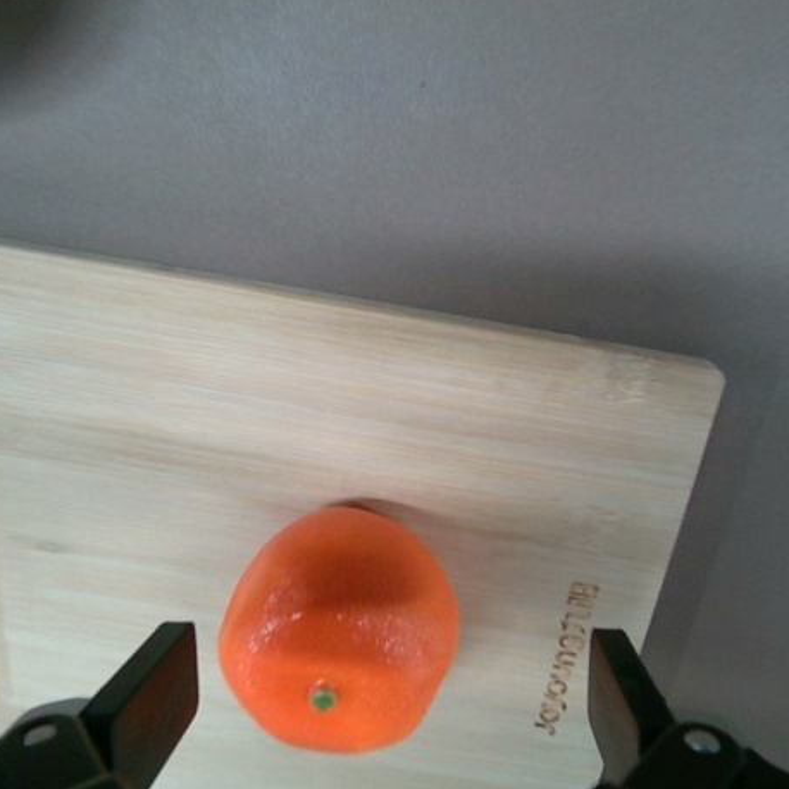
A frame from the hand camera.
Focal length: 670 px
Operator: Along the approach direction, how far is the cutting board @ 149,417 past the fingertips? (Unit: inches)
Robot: About 2.7 inches, forward only.
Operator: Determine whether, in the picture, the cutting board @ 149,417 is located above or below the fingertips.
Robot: The cutting board @ 149,417 appears above the fingertips in the picture.
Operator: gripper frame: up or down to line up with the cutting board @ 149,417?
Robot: You'd move up.
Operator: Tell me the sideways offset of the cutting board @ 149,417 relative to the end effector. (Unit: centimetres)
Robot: Just about 8.8 centimetres to the left.
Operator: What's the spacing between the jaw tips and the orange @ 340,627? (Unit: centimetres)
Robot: I'd put it at 3.1 centimetres.
